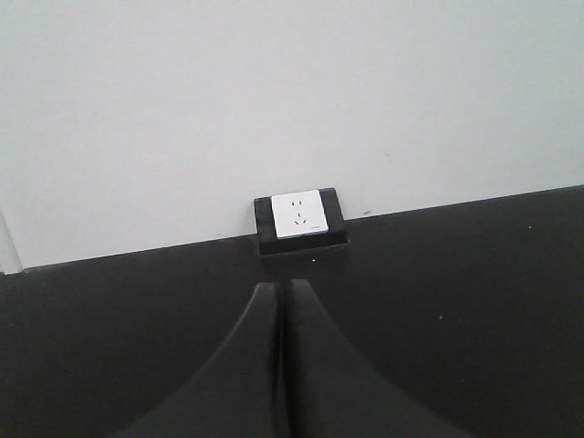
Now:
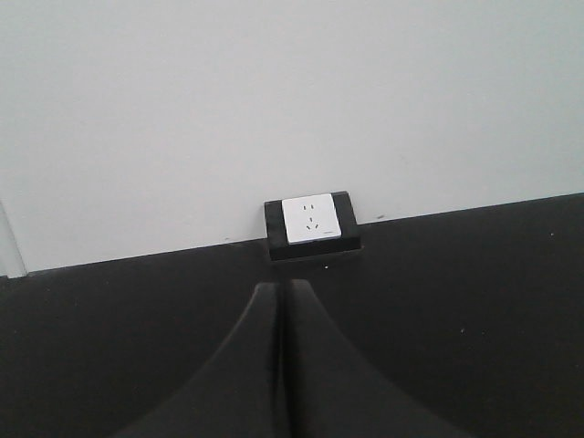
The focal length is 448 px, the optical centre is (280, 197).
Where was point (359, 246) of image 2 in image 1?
[345, 241]
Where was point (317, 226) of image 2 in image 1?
[304, 221]
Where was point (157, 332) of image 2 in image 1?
[150, 325]
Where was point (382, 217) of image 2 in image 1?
[368, 213]
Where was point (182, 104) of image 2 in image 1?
[172, 104]
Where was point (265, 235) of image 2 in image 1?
[255, 231]
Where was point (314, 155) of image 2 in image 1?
[302, 153]
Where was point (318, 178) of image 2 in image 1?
[305, 175]
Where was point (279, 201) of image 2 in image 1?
[268, 197]
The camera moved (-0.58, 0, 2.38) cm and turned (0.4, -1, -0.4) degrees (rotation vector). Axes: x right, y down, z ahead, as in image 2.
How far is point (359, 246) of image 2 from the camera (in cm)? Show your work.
Same point in image 1: (345, 241)
Lens distortion: small
With the camera's turn undone = (345, 241) rotated by (-0.4, 1, 0.4) degrees = (353, 245)
Disparity in x = 353 − 359 = -6 px, too small to triangulate
Estimated depth ≈ 71.6 cm
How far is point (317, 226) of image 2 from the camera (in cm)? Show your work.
Same point in image 1: (304, 221)
Lens distortion: small
With the camera's turn undone = (304, 221) rotated by (-0.4, 1, 0.4) degrees = (312, 224)
Disparity in x = 312 − 317 = -5 px, too small to triangulate
Estimated depth ≈ 72.2 cm
